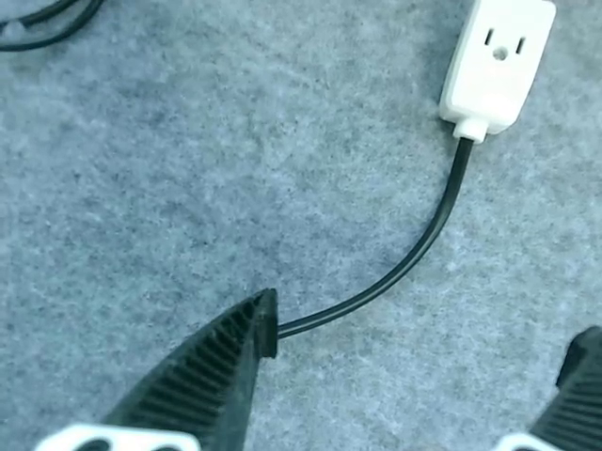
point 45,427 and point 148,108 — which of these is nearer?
point 45,427

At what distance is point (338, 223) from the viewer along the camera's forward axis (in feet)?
0.530

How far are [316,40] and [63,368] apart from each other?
15.4 cm

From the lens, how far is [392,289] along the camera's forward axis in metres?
0.159

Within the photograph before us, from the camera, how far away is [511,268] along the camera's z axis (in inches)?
6.50

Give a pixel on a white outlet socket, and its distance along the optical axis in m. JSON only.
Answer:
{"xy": [498, 56], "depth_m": 0.156}

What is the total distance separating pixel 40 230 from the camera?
0.151m

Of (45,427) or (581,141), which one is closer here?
(45,427)

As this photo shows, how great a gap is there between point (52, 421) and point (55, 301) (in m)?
0.040

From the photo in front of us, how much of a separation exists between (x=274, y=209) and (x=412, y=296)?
2.43 inches

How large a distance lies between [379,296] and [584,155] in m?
0.105

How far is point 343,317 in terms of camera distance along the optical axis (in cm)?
15.6

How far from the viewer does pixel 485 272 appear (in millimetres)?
164

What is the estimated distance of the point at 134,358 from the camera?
147mm

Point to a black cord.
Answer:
[404,268]

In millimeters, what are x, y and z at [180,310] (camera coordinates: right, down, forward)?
(-47, 30, 151)

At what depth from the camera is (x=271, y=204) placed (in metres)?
0.160

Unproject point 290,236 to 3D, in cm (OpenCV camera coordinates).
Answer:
(-0.8, 0.4, 15.9)
